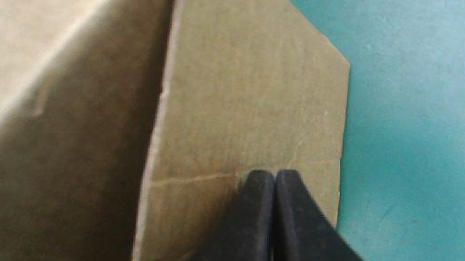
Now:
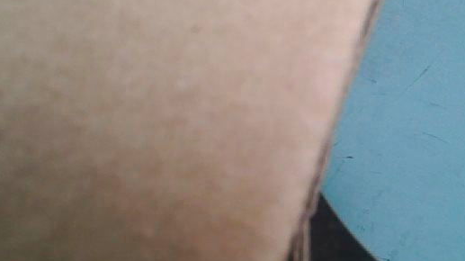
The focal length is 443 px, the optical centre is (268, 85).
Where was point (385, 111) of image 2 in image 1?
[447, 170]
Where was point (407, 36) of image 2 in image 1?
[458, 66]
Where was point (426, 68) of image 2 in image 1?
out of view
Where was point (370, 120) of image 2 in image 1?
[428, 185]
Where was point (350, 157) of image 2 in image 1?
[411, 237]
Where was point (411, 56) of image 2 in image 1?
out of view
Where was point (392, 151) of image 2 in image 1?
out of view
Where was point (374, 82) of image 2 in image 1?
[425, 134]
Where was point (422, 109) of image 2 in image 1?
out of view
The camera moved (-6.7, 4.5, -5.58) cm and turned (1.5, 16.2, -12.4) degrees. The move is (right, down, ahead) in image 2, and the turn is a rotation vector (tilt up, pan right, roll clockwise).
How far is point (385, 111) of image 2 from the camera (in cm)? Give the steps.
Same point in image 1: (447, 170)
Lens distortion: small
Corrected for the turn = (447, 170) rotated by (-1.5, -16.2, 12.4) degrees = (293, 198)
Disparity in x = 293 - 385 = -92 px
Pixels from centre = 293 - 268 = 25 px
Depth = (focal length × move right - pixels from centre × move ahead) / disparity = (443 × (-6.7) - 25 × (-5.58)) / (-92) = (-2968.1 - (-139.5)) / (-92) = -2828.6 / (-92) = 30.7 cm
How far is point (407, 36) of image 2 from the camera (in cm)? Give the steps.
Same point in image 1: (458, 66)
Lens distortion: small
Corrected for the turn = (458, 66) rotated by (-1.5, -16.2, 12.4) degrees = (322, 104)
Disparity in x = 322 - 407 = -85 px
Pixels from centre = 322 - 268 = 54 px
Depth = (focal length × move right - pixels from centre × move ahead) / disparity = (443 × (-6.7) - 54 × (-5.58)) / (-85) = (-2968.1 - (-301.32)) / (-85) = -2666.78 / (-85) = 31.4 cm
